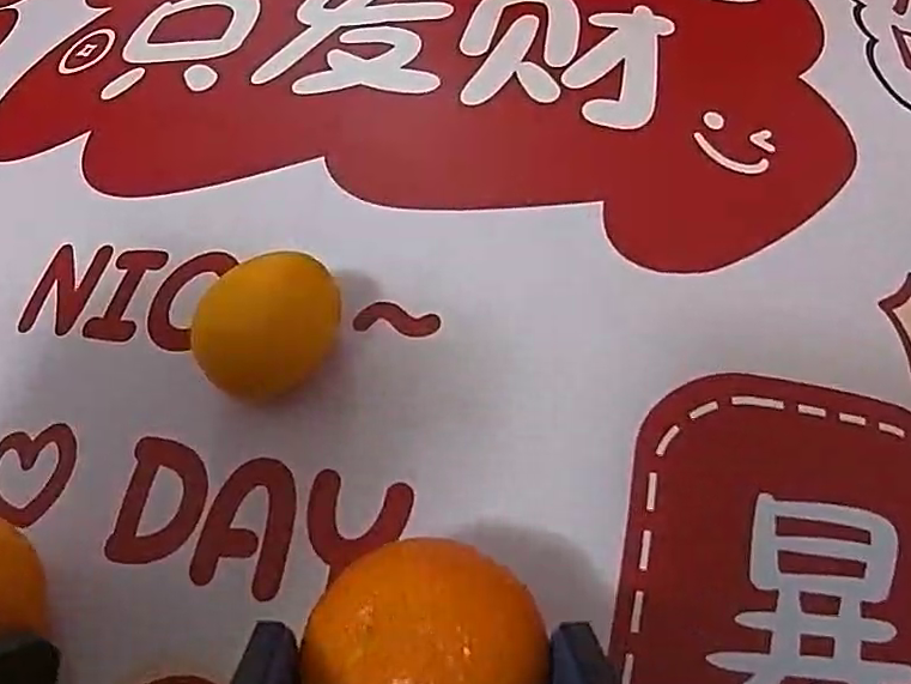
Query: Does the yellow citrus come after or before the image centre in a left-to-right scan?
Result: Before
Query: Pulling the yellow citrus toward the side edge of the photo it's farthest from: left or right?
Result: Right
